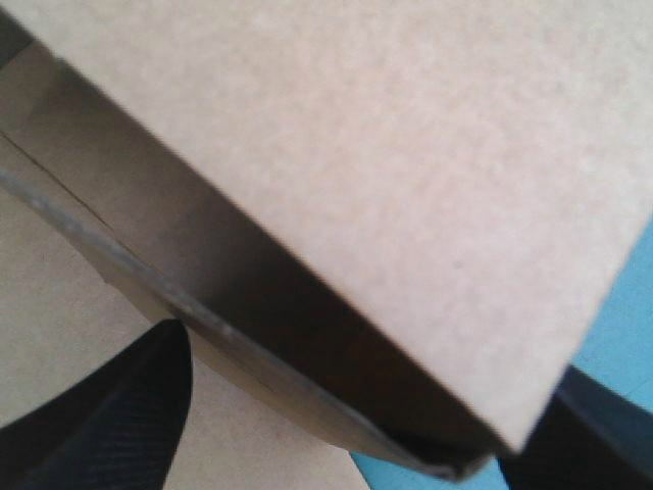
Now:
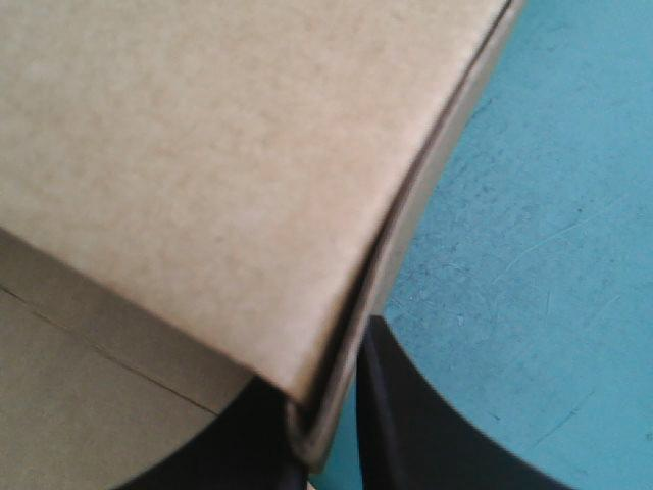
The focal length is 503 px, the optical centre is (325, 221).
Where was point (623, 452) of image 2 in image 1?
out of view
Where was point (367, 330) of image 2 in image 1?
on the gripper
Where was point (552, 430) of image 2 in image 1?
hidden
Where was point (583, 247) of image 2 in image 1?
out of view
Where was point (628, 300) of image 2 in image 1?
out of view
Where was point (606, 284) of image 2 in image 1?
out of view
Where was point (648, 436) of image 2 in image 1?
out of view
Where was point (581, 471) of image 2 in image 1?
hidden
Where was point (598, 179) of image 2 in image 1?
out of view
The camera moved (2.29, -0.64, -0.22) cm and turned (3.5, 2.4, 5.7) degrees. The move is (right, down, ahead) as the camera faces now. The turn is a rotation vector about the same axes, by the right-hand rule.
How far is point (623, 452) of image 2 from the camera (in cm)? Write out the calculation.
Same point in image 1: out of view, so can't triangulate
Depth ~ 24.6 cm
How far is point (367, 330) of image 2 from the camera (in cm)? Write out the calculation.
Same point in image 1: it moves with the camera, so can't triangulate
Depth ~ 10.9 cm
